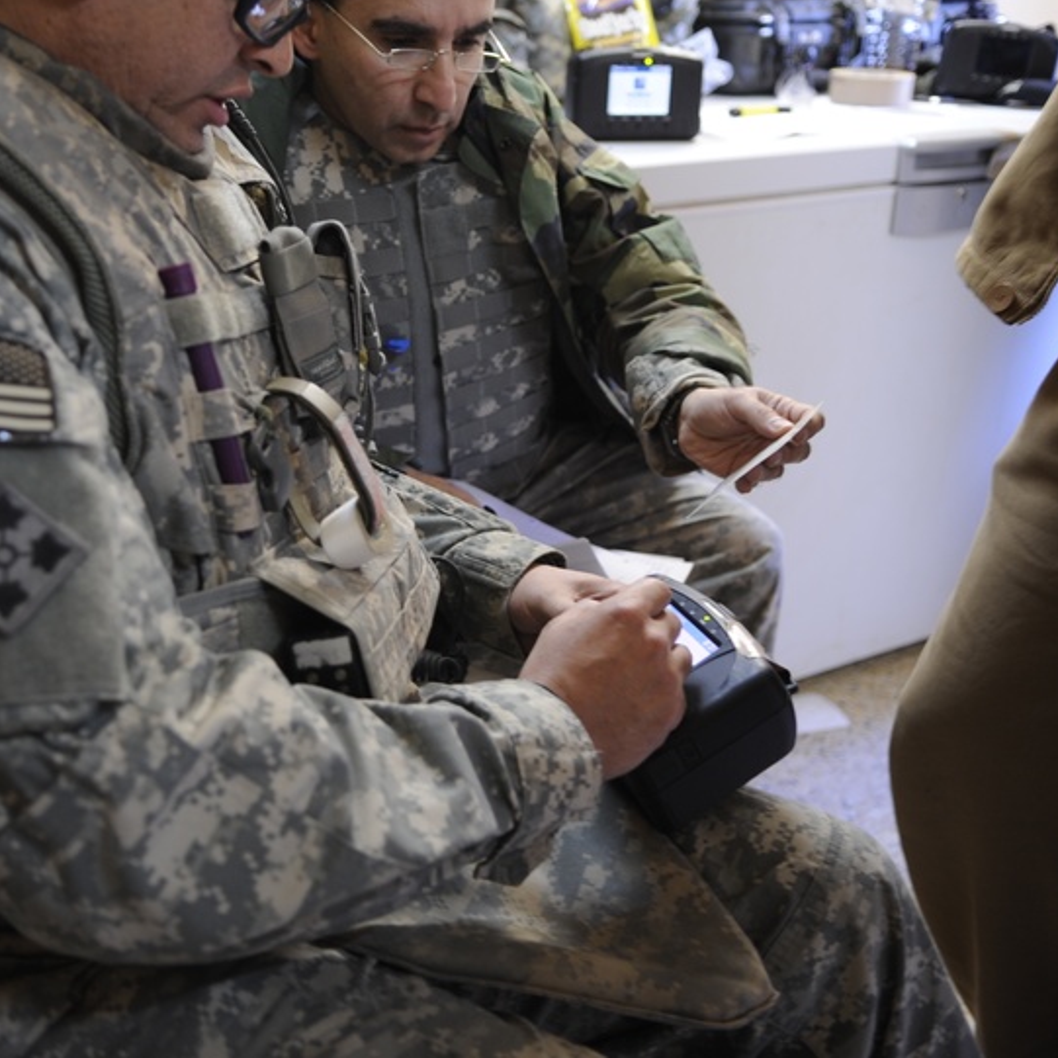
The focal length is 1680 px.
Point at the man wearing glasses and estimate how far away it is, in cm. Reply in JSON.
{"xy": [511, 255], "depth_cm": 146.3}
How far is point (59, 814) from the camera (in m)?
0.756
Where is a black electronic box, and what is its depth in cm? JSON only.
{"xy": [716, 716], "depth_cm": 100.0}
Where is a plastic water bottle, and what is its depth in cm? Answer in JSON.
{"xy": [896, 14], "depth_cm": 219.5}
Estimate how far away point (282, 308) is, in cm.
96.6
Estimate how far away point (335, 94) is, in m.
1.408
